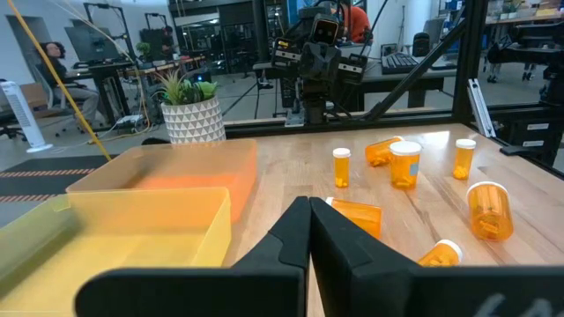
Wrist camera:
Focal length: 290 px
Question: Suppose the orange medicine bottle at 464,144 doesn't move. Would the gripper need to move left to come in line with it? (yes/no)
Answer: no

Question: Would the yellow tray at 89,233 be described as being to the right of the gripper? (yes/no)
Answer: no

Question: in the photo, does the yellow tray at 89,233 have to go down or up to get to the orange medicine bottle at 464,144?
Answer: up

Question: Would the fingertips move past the yellow tray at 89,233 with the gripper advancing 20cm? (yes/no)
Answer: no

